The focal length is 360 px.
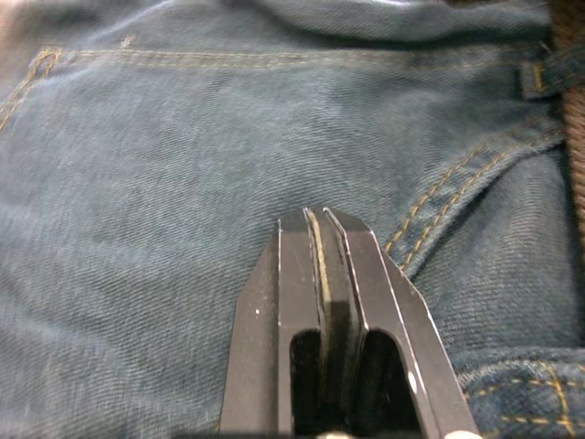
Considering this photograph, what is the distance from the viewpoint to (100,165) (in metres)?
0.121

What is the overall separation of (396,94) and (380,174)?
3.5 centimetres

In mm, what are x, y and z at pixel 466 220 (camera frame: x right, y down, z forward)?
(47, 1, 95)

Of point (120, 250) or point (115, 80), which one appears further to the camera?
point (115, 80)

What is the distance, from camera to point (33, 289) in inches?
3.80

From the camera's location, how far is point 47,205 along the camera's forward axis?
0.372 ft

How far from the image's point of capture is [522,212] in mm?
90

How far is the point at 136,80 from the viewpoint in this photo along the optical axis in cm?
14.7

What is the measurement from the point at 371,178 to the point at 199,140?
0.194 ft

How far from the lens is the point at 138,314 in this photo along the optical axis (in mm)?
89

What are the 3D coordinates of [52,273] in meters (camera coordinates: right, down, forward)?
(-0.066, 0.016, 0.098)

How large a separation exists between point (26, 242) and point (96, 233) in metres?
0.022

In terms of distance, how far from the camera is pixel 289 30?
14.5cm

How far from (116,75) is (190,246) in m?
0.096

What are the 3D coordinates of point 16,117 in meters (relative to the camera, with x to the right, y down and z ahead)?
(-0.110, -0.040, 0.143)

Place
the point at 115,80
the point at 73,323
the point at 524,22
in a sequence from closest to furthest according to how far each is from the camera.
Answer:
the point at 73,323 < the point at 524,22 < the point at 115,80

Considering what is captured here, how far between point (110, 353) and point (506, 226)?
0.336 feet

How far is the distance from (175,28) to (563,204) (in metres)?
0.160

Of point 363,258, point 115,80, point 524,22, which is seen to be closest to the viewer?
point 363,258

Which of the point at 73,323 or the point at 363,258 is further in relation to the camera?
the point at 73,323

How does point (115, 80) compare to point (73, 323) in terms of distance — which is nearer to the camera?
point (73, 323)

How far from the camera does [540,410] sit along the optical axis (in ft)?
0.204

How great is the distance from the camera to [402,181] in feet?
0.344
